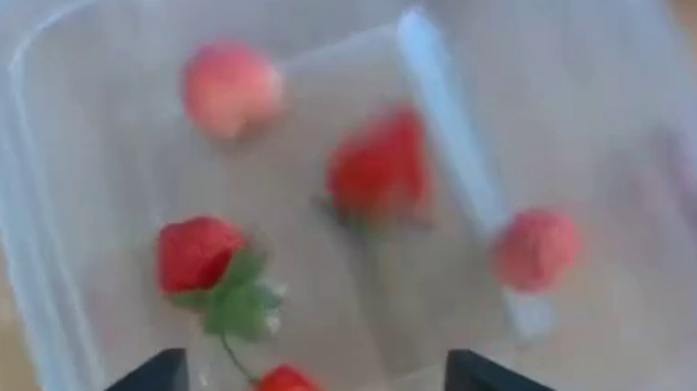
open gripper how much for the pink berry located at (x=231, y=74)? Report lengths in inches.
1.2 inches
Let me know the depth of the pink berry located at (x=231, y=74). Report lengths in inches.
7.6 inches
